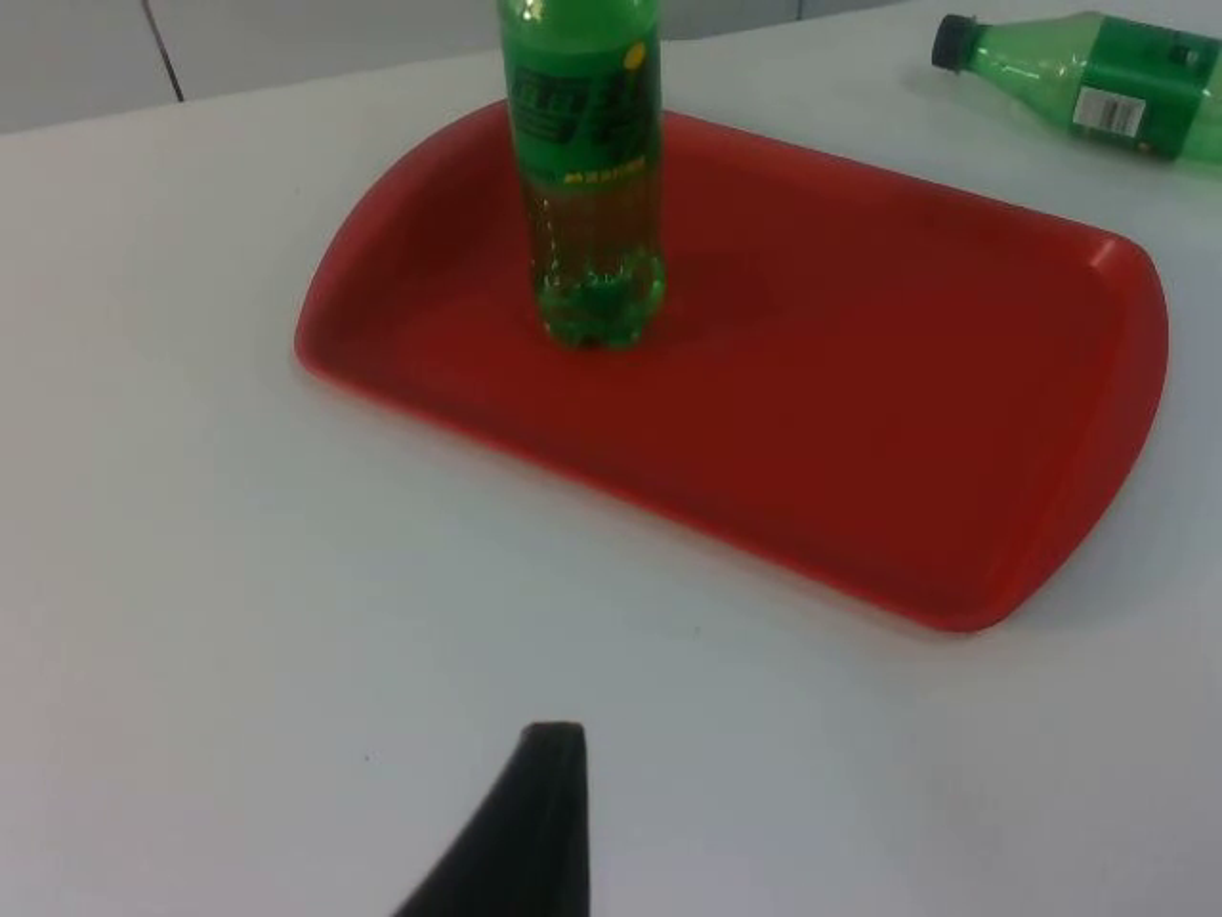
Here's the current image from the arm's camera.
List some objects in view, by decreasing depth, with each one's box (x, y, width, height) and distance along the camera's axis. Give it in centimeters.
1. green plastic bottle: [934, 13, 288, 149]; 60.8 cm
2. red plastic tray: [296, 105, 871, 525]; 52.9 cm
3. green plastic bottle: [498, 0, 166, 348]; 44.0 cm

